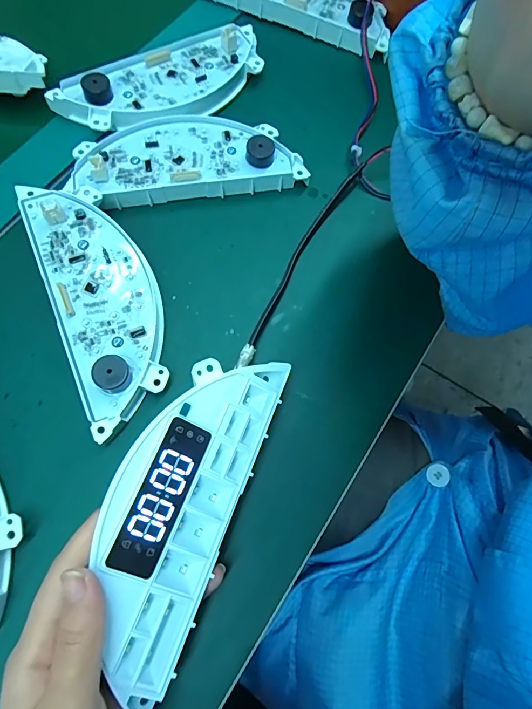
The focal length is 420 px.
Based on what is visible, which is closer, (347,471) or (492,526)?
(347,471)

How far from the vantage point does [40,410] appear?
0.27m

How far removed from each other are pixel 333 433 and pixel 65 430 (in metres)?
0.17

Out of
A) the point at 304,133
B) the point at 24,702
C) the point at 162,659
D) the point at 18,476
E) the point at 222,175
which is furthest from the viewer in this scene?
the point at 304,133

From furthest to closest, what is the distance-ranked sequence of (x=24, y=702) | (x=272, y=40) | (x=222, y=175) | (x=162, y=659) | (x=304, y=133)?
(x=272, y=40) → (x=304, y=133) → (x=222, y=175) → (x=162, y=659) → (x=24, y=702)

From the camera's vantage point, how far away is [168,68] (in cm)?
34.2

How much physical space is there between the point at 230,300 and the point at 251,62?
215 millimetres

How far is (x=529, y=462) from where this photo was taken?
1.237ft

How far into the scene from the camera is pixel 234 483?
0.23m

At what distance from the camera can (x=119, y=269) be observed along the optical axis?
277 mm

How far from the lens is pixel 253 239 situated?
1.038 feet

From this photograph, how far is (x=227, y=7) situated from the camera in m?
0.39

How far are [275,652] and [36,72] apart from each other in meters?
0.53

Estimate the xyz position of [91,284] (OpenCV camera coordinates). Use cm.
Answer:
(-11.3, -4.5, 27.2)

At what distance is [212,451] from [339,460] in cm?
8.7

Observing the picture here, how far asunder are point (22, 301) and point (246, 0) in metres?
0.33

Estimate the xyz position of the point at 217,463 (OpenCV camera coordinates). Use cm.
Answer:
(-2.6, 5.8, 22.6)

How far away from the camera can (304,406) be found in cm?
27.4

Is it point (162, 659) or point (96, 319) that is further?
point (96, 319)

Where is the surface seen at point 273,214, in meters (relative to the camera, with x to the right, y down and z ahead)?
(0.006, -0.108, 0.324)

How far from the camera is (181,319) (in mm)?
281

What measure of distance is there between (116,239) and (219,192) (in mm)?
86

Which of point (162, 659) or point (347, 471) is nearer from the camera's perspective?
point (162, 659)
